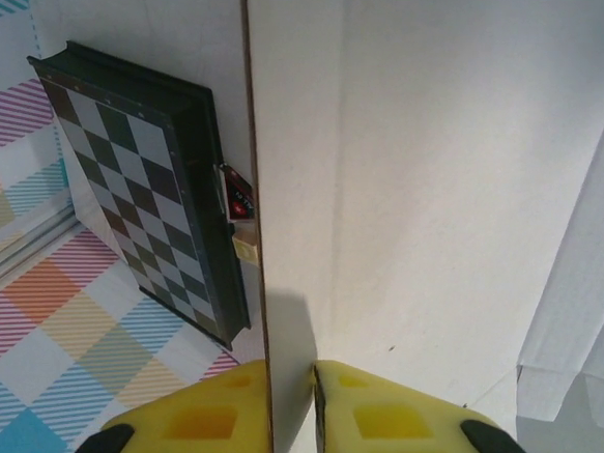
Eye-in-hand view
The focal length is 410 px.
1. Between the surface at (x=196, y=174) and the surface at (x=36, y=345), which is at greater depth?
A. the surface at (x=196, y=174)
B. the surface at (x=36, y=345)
B
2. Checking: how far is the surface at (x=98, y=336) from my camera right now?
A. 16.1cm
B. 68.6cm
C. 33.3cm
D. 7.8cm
B
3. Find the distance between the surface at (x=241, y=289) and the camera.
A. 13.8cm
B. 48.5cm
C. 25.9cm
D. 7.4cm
B
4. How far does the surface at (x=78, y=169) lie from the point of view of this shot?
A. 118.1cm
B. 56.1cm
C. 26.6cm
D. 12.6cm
B
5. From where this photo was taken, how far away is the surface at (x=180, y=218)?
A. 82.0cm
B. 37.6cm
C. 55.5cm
B
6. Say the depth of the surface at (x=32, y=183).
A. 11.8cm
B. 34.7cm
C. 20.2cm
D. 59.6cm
D
